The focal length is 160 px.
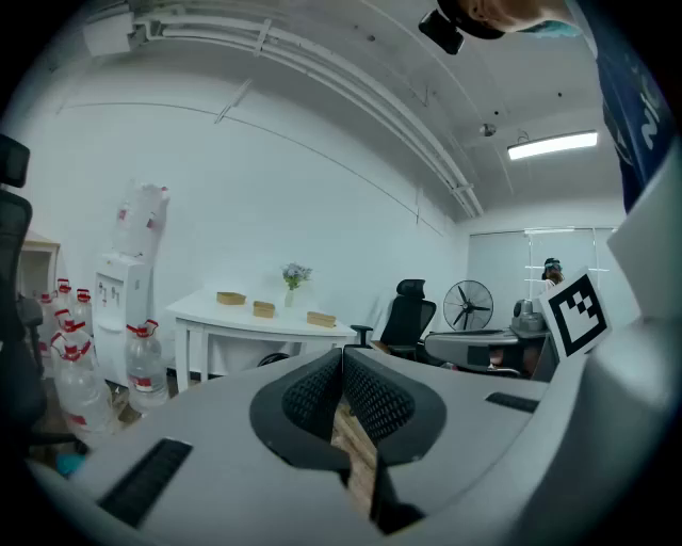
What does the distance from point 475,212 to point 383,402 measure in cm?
382.2

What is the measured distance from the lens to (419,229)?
85.35 inches

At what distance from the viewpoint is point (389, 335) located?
61.98 inches

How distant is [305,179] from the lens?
1303mm

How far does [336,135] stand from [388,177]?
81.1 cm

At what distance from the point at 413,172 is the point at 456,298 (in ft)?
6.905

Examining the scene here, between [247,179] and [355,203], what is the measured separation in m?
1.024

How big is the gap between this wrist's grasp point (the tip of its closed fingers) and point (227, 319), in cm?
68.0

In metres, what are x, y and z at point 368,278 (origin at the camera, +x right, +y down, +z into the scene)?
(0.290, 0.074, 1.698)

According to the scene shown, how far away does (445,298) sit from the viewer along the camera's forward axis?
7.906 ft

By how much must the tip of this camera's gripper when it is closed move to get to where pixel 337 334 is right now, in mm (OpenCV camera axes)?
(-27, 277, 707)

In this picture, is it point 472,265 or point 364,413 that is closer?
point 364,413

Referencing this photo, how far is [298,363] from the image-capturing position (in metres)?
0.080

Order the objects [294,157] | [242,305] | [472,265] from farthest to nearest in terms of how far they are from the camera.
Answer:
[472,265] > [294,157] > [242,305]

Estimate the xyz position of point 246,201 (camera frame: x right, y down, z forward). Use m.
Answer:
(-0.723, -0.545, 1.076)

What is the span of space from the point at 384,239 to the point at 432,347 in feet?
5.729

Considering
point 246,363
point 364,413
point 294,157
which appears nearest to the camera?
point 364,413

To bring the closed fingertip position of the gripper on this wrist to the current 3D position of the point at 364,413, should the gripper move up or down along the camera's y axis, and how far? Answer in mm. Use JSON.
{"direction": "down", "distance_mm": 26}

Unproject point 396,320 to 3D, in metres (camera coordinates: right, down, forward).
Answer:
(0.584, 0.508, 1.594)

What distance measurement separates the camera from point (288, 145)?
120.0 cm

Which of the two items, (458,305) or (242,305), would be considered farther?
(458,305)

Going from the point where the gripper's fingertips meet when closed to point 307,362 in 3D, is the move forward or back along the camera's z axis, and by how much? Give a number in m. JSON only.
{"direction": "back", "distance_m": 0.028}

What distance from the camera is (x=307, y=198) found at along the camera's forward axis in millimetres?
1323

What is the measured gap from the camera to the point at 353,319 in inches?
63.72

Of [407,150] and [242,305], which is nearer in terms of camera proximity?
[242,305]

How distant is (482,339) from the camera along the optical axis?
0.117 m

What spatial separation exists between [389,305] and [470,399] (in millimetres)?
1951
